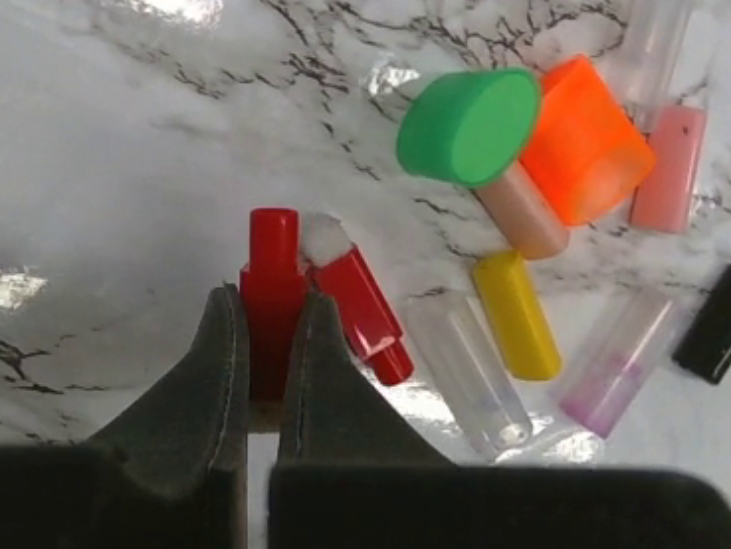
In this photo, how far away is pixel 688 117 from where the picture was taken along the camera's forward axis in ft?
0.611

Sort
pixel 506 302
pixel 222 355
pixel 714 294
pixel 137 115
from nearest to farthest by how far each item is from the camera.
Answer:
pixel 222 355
pixel 137 115
pixel 506 302
pixel 714 294

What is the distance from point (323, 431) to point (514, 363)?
113mm

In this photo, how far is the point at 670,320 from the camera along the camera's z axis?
19.8 cm

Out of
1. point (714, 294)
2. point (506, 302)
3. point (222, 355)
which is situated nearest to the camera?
point (222, 355)

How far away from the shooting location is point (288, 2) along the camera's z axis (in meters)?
0.164

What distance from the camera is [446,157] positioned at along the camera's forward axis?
151 mm

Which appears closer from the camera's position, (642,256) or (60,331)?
(60,331)

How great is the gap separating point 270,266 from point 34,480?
10.3 centimetres

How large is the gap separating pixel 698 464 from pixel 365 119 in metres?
0.132

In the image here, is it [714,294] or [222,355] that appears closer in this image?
[222,355]

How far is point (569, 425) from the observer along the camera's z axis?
20.5 cm

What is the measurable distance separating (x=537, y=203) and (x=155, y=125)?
8.7 centimetres

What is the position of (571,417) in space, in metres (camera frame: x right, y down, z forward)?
(0.051, 0.035, 0.201)

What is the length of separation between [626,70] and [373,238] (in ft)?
0.237

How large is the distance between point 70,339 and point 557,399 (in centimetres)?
11.9

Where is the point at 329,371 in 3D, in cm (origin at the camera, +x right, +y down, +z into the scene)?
(-0.5, 1.3, 10.6)

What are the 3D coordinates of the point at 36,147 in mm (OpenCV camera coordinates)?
(-69, -26, 157)

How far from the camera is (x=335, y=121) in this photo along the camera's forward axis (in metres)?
0.173

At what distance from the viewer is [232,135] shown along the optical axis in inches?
6.58

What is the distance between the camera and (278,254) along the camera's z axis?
0.137m

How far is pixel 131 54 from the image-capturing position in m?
0.158

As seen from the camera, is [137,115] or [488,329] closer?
[137,115]
